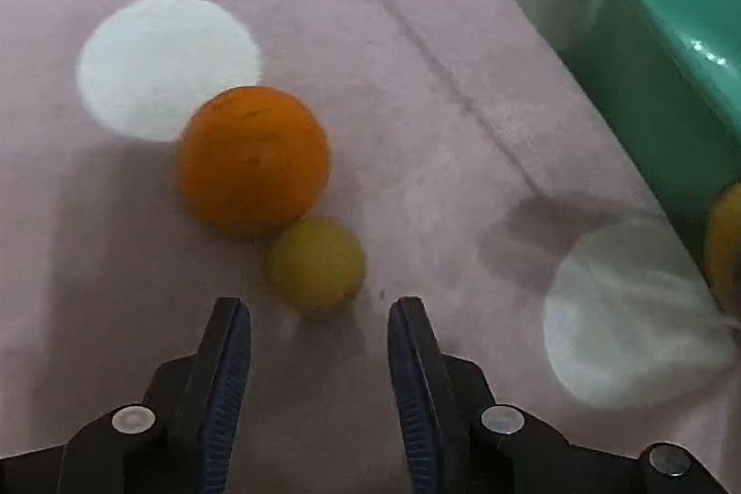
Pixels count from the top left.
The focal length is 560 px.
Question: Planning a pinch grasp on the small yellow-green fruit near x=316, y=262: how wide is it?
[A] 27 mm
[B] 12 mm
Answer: A

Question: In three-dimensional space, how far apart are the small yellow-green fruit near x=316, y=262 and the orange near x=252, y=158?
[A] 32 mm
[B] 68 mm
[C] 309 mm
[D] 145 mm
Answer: A

